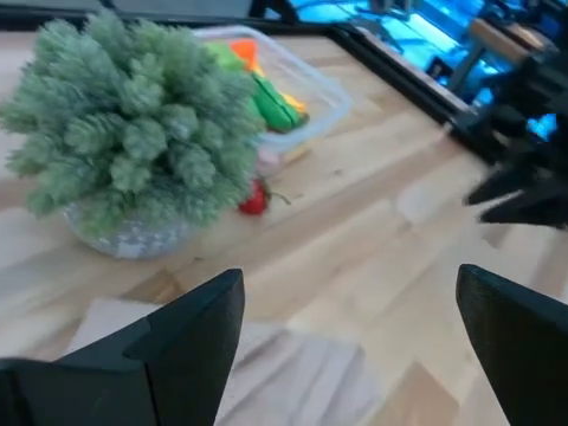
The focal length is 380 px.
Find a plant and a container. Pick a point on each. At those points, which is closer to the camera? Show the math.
Plant: pixel (135, 117), depth ≈ 19.9 cm
Container: pixel (314, 82), depth ≈ 44.8 cm
Comparison: 19.9 < 44.8
Closer: plant
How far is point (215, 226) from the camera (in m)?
0.32
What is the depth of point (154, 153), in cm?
18.7
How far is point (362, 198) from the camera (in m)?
0.43
